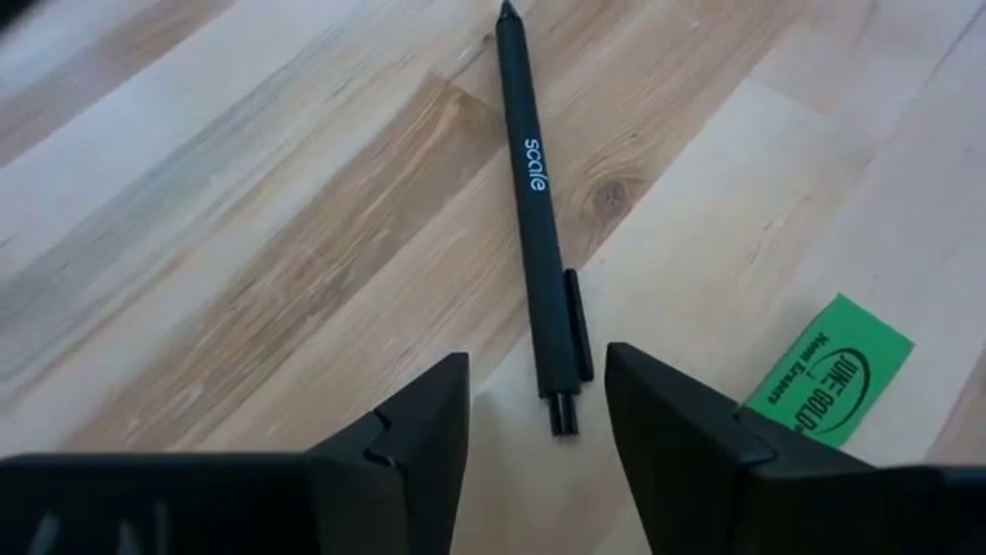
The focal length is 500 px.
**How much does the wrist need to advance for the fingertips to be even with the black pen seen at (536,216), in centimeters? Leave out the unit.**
3.9

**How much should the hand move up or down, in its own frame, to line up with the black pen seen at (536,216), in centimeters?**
up by 2.5

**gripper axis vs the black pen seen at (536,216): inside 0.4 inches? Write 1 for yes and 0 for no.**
0

